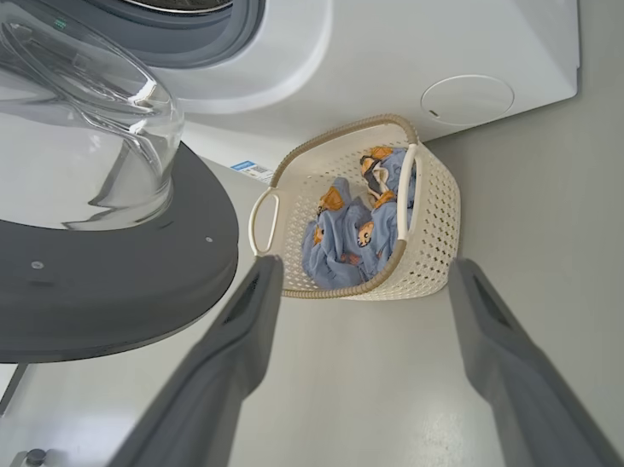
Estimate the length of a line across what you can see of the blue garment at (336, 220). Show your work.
Actual span ≈ 15.4 cm
Edge pixels: (332, 289), (339, 178)
Span in pixels = √((339 - 332)² + (289 - 178)²) = 111 px
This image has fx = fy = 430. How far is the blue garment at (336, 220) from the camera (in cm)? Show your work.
Distance from the camera = focal length · actual span / span in pixels = 430 · 15.4 / 111 = 59.7 cm
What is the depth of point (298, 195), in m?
0.663
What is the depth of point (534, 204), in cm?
48.1
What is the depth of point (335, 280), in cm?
57.7
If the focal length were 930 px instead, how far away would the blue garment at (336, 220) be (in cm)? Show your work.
Distance from the camera = focal length · actual span / span in pixels = 930 · 15.4 / 111 = 129.0 cm
